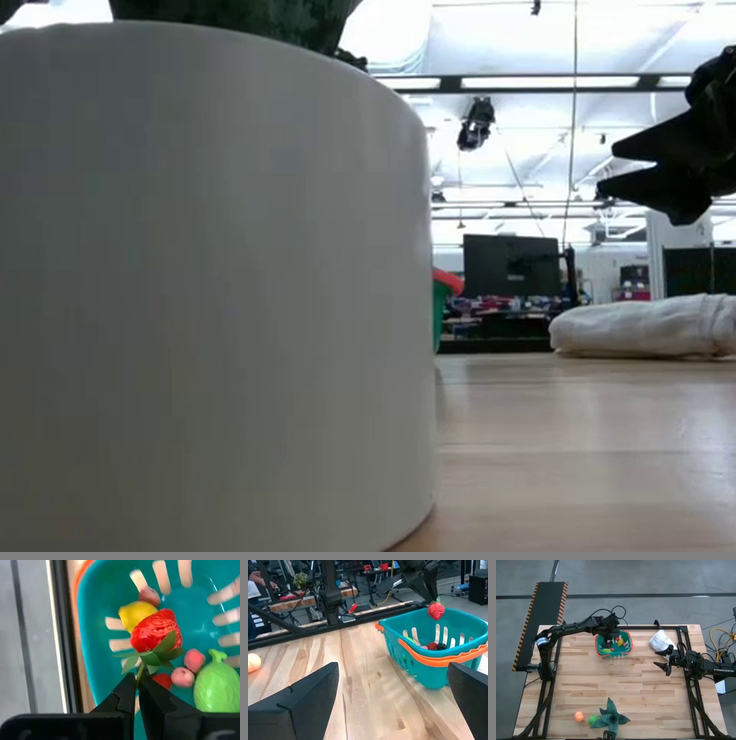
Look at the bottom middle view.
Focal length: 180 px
[INFO] sideways move to the strawberry at (436, 610): right: 9.3 centimetres
[INFO] the strawberry at (436, 610) approach-axis distance ahead of gripper: 23.9 centimetres
